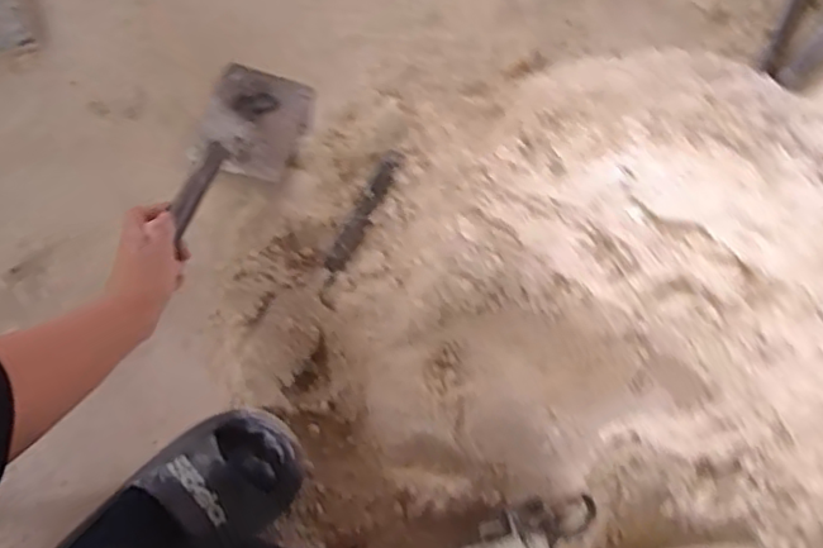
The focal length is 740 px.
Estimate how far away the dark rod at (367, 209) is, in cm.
78.4
